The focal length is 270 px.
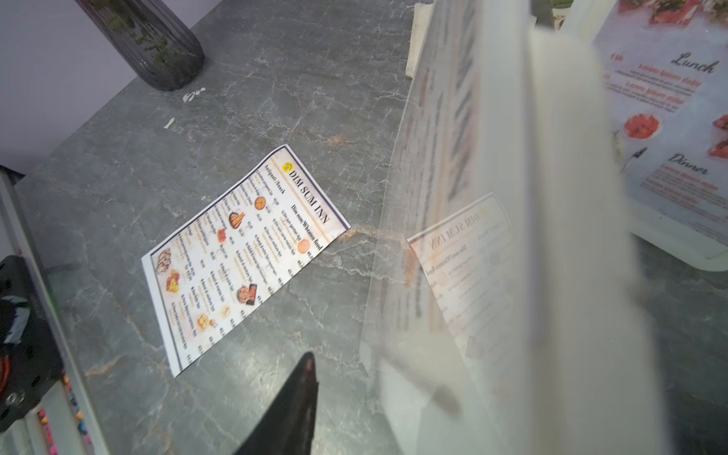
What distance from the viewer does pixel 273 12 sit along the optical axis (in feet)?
1.416

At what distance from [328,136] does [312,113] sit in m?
0.045

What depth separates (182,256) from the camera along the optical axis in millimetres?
294

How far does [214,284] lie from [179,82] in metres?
0.320

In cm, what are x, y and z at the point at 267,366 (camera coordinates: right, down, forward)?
(-8.4, 11.2, 23.4)

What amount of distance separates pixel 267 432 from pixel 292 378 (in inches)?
0.71

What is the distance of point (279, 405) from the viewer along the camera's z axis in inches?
2.77

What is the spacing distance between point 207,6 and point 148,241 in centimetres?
47.0

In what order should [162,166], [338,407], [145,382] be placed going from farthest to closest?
[162,166] → [145,382] → [338,407]

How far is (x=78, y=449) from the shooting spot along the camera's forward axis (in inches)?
9.70

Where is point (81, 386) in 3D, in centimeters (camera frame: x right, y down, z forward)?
(-27.9, 14.6, 26.7)

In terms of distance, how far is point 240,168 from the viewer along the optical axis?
0.322 meters

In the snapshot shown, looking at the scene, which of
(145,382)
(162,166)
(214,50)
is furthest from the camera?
(214,50)

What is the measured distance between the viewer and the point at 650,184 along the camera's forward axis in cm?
18.5

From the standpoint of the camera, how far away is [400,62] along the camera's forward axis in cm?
33.0

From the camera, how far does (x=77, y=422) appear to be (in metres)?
0.255

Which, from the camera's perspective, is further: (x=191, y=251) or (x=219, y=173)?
(x=219, y=173)

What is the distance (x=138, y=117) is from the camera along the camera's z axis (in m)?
0.407

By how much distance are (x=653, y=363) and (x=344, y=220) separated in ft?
0.821

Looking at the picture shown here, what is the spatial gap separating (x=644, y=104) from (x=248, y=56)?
46.2cm

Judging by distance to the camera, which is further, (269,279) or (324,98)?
(324,98)

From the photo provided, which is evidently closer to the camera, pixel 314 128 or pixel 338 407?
pixel 338 407

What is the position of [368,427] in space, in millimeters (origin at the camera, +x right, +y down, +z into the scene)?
(3, 139, 203)
